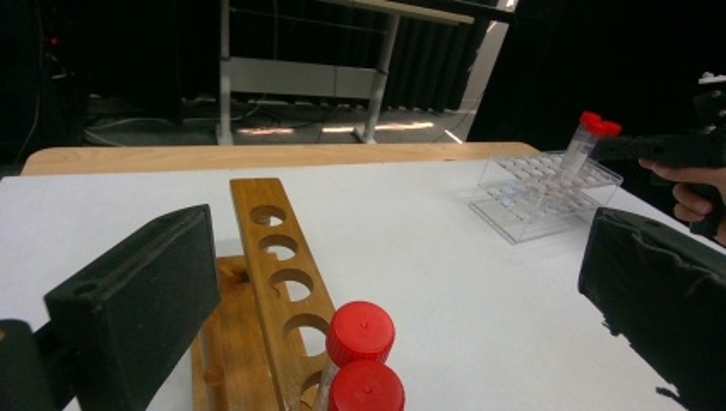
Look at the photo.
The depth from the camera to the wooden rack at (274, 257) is 8.5 inches.
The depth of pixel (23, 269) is 10.3 inches.
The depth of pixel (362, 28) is 82.8 inches.
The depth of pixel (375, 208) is 16.5 inches.
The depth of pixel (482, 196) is 19.4 inches.
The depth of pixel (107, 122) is 66.9 inches.
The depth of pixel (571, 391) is 10.6 inches.
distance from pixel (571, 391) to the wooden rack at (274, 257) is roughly 9.3 inches
